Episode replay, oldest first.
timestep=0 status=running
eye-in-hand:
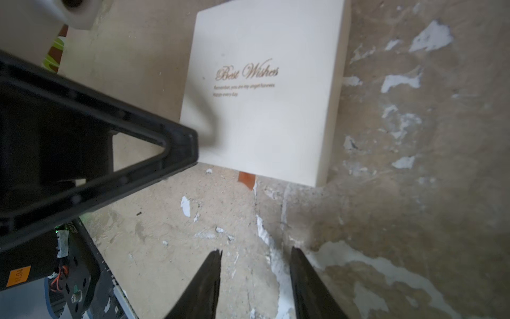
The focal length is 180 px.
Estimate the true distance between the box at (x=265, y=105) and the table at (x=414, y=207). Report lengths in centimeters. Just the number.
8.7
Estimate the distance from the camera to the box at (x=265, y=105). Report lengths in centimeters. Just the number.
9.0
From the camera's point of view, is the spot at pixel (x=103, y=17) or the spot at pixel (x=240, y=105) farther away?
spot at pixel (x=103, y=17)
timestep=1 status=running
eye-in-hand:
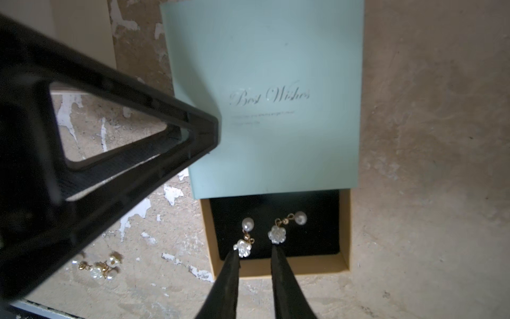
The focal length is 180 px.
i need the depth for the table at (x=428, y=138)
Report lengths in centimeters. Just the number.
12.4
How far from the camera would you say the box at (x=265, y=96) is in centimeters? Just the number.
8.8
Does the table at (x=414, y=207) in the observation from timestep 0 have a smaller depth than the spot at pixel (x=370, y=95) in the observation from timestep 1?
Yep
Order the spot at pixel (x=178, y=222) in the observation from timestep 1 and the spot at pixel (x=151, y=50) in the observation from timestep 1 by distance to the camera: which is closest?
spot at pixel (x=151, y=50) in the observation from timestep 1
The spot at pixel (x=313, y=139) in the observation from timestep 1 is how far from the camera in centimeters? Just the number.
9.2
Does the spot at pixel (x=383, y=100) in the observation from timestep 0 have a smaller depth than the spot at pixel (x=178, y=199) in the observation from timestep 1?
Yep
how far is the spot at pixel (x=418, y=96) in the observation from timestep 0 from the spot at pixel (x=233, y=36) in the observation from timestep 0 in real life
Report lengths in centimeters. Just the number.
10.2
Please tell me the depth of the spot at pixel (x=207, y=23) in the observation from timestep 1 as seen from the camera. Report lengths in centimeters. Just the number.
8.2
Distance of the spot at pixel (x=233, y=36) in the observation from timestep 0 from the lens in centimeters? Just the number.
10.3
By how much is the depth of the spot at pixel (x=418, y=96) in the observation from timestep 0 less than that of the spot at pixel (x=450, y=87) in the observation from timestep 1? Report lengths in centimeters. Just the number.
2.7
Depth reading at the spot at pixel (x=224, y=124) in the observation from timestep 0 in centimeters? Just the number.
10.2
